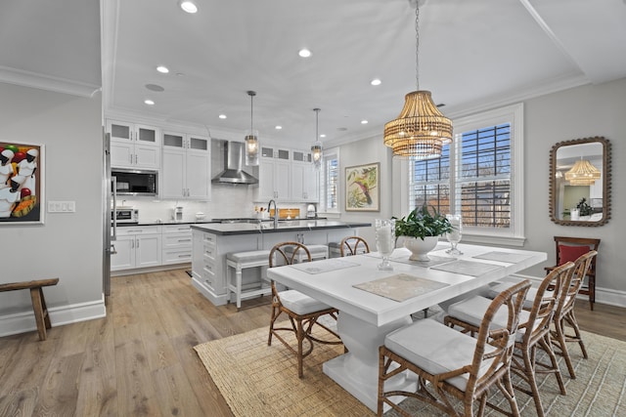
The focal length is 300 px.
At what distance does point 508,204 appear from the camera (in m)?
4.25

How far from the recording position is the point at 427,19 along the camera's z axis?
2.54 meters

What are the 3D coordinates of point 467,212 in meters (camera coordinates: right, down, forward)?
(2.43, 0.06, 4.72)

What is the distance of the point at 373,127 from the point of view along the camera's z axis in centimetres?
602

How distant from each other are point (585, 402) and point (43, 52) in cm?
433

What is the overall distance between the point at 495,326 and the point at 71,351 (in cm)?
307

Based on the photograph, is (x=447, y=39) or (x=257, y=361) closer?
(x=257, y=361)

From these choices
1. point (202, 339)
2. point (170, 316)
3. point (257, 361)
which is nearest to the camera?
point (257, 361)

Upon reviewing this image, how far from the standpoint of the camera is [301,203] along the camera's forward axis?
7.71 meters

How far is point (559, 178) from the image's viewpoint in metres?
3.71

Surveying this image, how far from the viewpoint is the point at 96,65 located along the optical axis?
98.7 inches

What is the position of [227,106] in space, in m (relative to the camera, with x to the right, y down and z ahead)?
(-1.37, -1.63, 4.78)

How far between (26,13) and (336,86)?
119 inches

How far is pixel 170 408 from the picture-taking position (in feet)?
5.58

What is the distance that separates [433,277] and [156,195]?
198 inches

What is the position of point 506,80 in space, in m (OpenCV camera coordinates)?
(2.43, -1.61, 3.75)

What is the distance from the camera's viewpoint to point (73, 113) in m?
2.91

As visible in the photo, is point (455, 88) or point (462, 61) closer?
point (462, 61)

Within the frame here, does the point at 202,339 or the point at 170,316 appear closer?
the point at 202,339

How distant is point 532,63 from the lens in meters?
3.33

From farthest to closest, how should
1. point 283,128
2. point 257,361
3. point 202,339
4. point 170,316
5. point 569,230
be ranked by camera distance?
point 283,128 → point 569,230 → point 170,316 → point 202,339 → point 257,361

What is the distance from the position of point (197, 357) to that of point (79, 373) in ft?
2.48

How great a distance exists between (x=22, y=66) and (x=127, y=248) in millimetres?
2976
